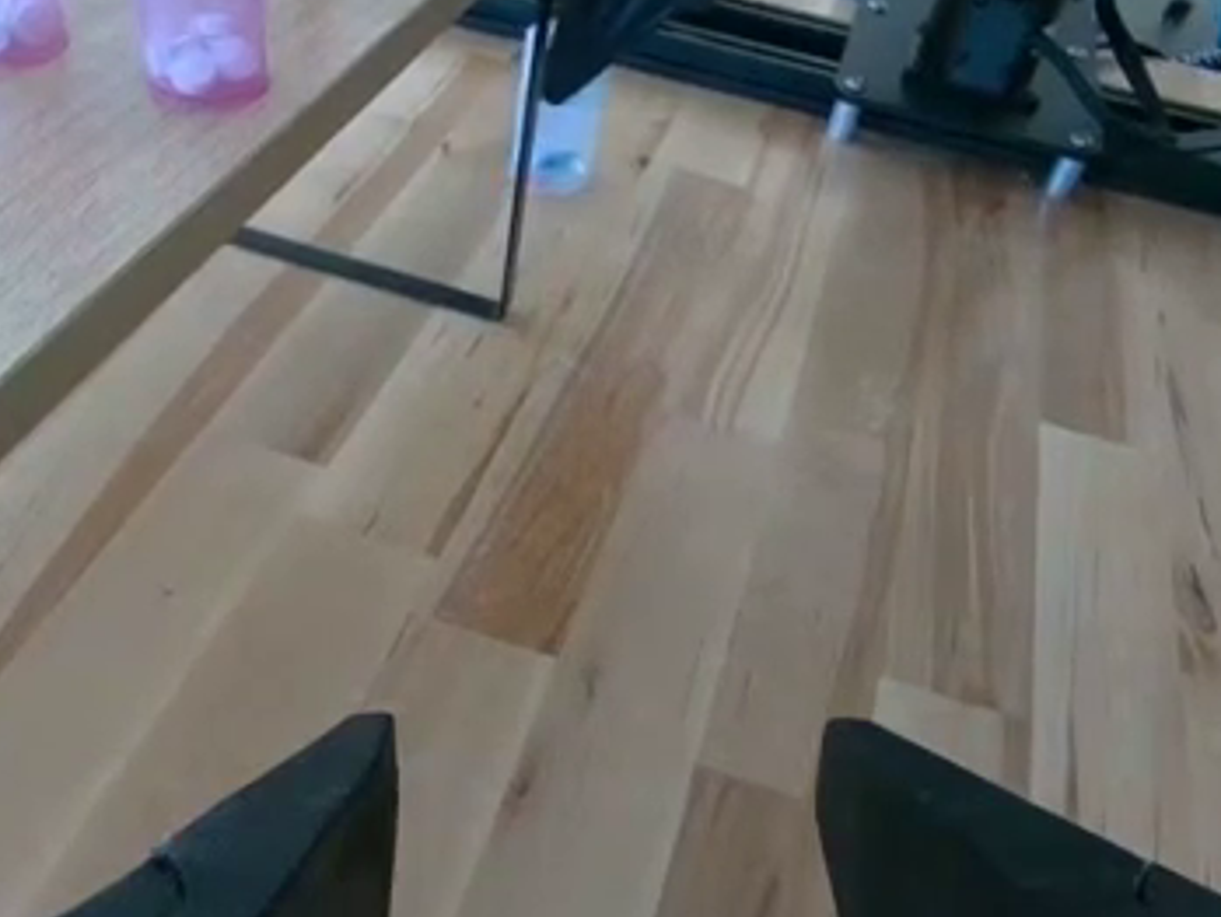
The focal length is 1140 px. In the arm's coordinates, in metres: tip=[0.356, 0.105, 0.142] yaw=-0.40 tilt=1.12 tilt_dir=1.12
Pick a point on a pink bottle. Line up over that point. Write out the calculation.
Pink bottle: pixel (211, 71)
Spot straight below the gripper: below the image
Gap right in the image ≈ -0.068 m
Gap up in the image ≈ 0.149 m
Image right, in the arm's axes = (cos(yaw), sin(yaw)) = (cos(-0.40), sin(-0.40)) = (0.921, -0.389)
Image up, in the arm's axes = (-sin(yaw), cos(yaw)) = (0.389, 0.921)
Move = gap right × image right + gap up × image up = -0.068 × (0.921, -0.389) + 0.149 × (0.389, 0.921) = (-0.005, 0.164) m
Goal = tip + move = (0.356, 0.105) + (-0.005, 0.164) = (0.351, 0.269) m
Distance to move = √((-0.005)² + 0.164²) = 0.164 m
Lined up to begin with (within 0.02 m)? 0.164 ≥ 0.02, so no
